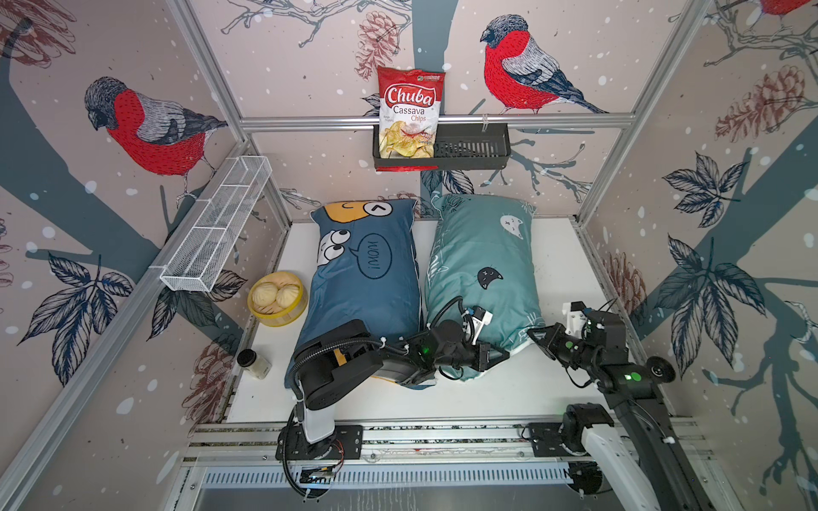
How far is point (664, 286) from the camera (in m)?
0.854
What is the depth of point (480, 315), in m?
0.762
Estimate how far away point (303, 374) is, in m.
0.478
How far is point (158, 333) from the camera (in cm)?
67.5
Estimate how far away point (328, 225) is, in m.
1.014
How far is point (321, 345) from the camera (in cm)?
50.4
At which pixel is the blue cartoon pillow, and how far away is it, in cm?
(364, 269), 90.1 cm
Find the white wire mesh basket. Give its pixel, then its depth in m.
(197, 264), 0.710 m
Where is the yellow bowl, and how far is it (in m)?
(278, 298), 0.945 m
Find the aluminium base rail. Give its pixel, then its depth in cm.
(209, 442), 75.9 cm
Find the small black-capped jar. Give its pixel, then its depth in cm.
(254, 365), 78.8 cm
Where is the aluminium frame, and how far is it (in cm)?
(131, 308), 57.9 cm
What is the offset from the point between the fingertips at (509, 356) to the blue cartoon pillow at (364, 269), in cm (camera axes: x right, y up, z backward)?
-38.3, 20.6, -13.3
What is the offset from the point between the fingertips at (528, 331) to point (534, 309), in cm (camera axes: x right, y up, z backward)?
4.1, 4.0, -7.0
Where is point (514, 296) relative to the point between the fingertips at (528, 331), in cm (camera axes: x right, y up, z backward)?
-1.7, 7.8, -6.2
